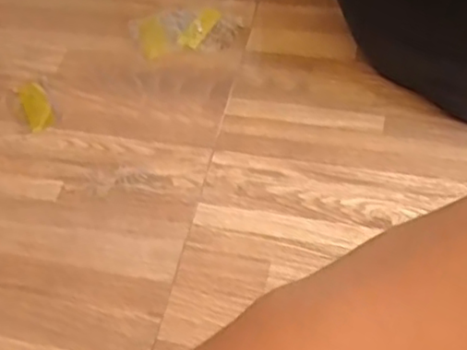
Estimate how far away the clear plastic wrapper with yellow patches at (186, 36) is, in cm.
90.4
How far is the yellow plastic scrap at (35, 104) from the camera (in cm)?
85.3
